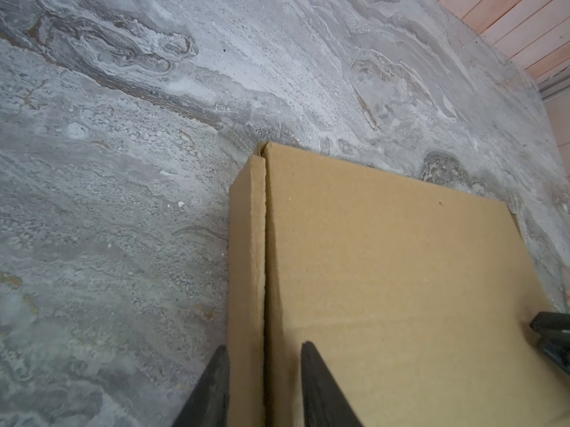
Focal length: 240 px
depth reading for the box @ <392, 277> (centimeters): 15.1
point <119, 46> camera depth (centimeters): 15.8
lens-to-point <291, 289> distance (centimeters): 11.5
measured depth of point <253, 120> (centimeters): 19.8
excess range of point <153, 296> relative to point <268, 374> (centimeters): 2.8
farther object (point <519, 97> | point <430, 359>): point <519, 97>
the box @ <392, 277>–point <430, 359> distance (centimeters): 4.7
